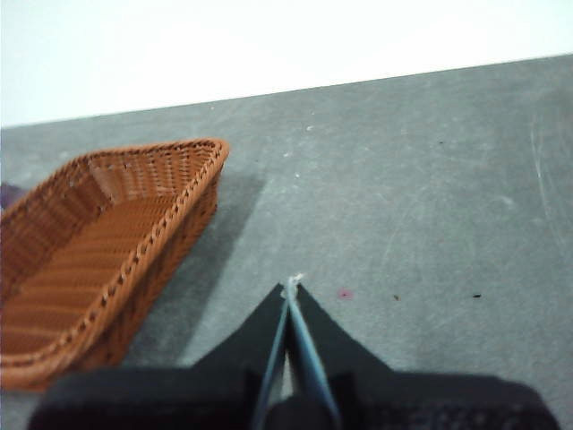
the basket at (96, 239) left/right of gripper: left
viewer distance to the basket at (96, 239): 16.1 inches
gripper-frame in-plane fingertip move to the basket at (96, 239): 7.8 inches left, then 3.9 inches down
